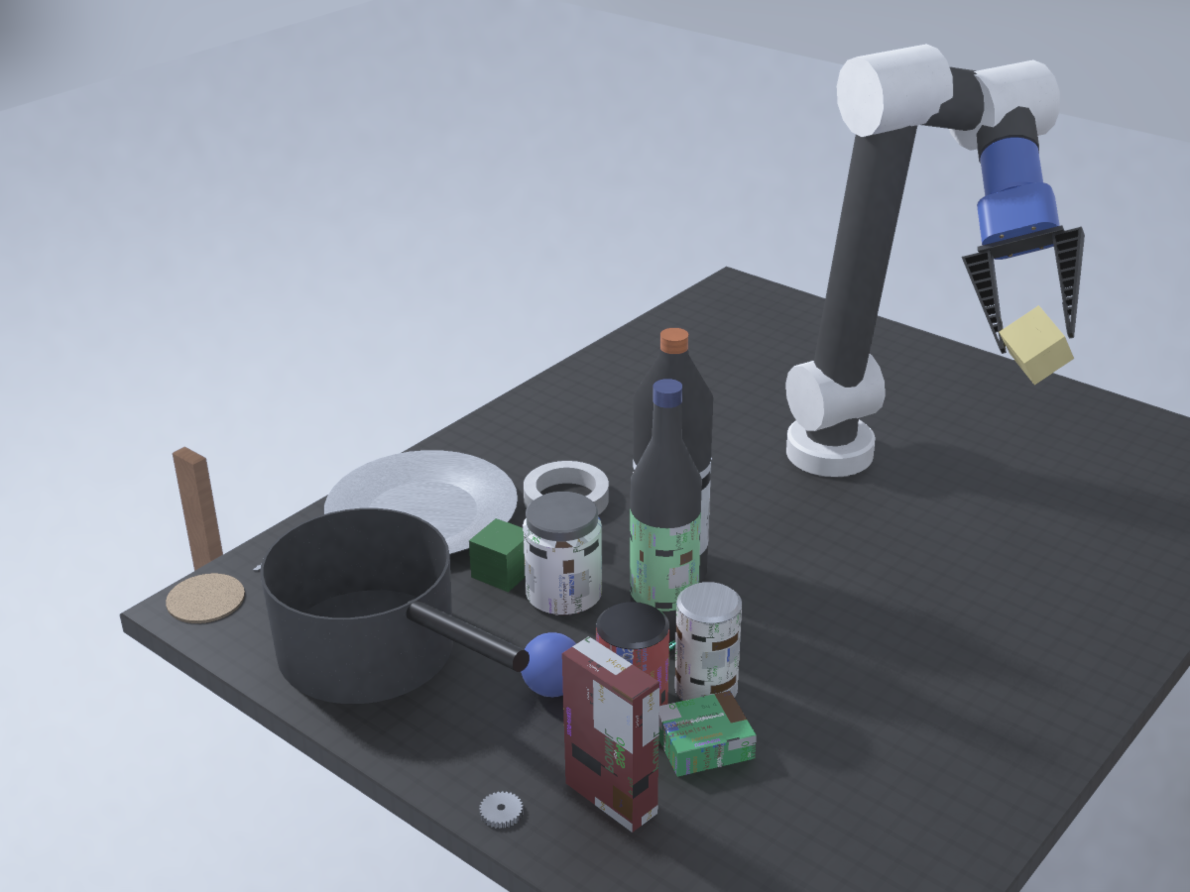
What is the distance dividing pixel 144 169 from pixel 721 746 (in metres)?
4.418

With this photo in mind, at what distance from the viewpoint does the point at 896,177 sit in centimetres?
169.2

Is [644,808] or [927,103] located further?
[927,103]

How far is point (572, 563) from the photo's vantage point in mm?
1649

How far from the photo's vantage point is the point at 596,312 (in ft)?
14.236

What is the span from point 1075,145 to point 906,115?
13.530 feet

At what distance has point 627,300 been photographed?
173.32 inches

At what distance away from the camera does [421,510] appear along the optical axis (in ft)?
6.124

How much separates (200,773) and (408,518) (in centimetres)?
132.4

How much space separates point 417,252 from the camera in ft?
15.448

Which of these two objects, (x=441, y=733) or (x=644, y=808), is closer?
(x=644, y=808)

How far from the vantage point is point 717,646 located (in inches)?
59.39

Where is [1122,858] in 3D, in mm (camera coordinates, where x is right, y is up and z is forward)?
(904, -709, 2566)

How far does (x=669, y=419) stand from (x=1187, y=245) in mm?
3675

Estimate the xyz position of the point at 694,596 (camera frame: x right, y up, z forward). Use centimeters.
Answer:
(10.1, -15.3, 152.2)

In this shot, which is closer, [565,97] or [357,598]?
[357,598]

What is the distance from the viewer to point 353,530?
168.6cm
